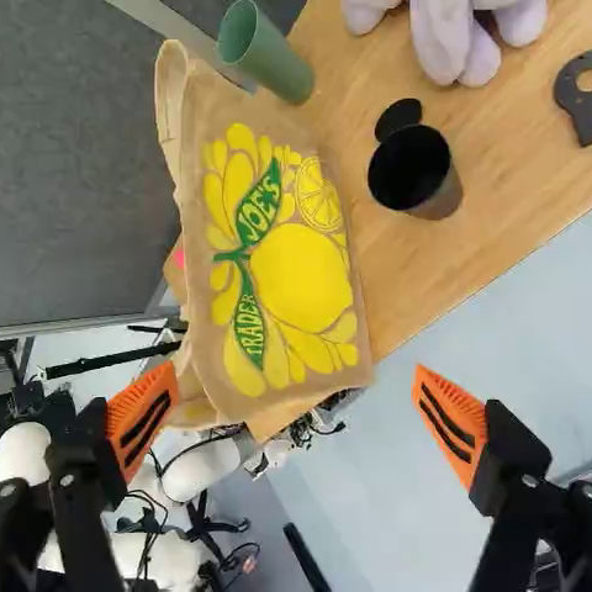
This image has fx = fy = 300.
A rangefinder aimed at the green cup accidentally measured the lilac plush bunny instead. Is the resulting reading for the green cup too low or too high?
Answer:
Too low.
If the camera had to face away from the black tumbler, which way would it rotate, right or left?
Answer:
Left.
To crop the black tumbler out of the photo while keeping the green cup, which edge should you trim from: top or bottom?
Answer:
Bottom.
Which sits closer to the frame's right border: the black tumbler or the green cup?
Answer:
The black tumbler.
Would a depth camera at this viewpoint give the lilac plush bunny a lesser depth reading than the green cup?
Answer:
Yes.
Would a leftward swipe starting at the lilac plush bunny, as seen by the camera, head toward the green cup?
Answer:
Yes.
